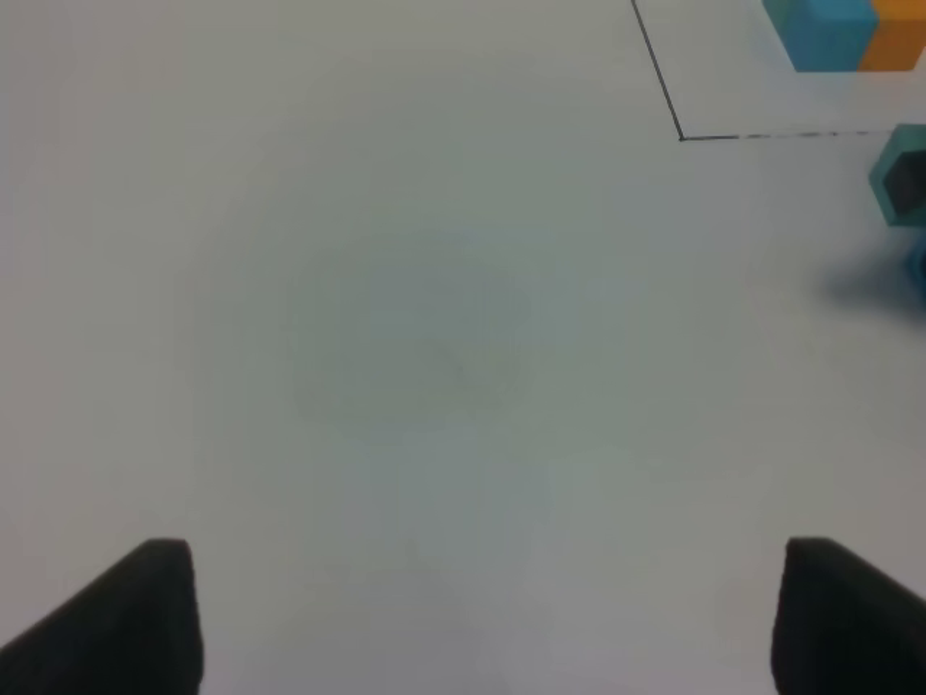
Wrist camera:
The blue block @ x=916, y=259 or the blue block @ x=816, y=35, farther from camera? the blue block @ x=816, y=35
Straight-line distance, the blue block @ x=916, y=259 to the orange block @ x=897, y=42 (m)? 0.170 m
